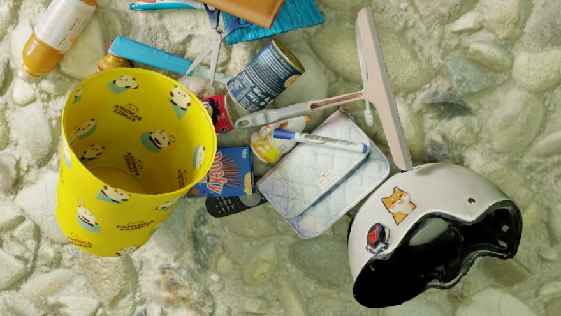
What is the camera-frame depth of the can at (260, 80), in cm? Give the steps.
Opposite edges: (238, 103), (292, 52)
Real span across the view ≈ 12.1 cm
Apparent span = √((292 - 238)² + (103 - 52)²) = 74 px
Focal length ≈ 580 px
Depth = focal length × real span / apparent span = 580 × 12.1 / 74 = 94.8 cm
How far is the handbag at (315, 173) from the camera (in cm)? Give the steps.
Opposite edges: (280, 215), (369, 137)
Real span across the view ≈ 19.1 cm
Apparent span = √((369 - 280)² + (215 - 137)²) = 118 px
Depth = focal length × real span / apparent span = 580 × 19.1 / 118 = 93.9 cm
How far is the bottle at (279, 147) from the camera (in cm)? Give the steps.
Opposite edges: (258, 159), (310, 115)
Real span across the view ≈ 11.3 cm
Apparent span = √((310 - 258)² + (159 - 115)²) = 68 px
Depth = focal length × real span / apparent span = 580 × 11.3 / 68 = 96.4 cm
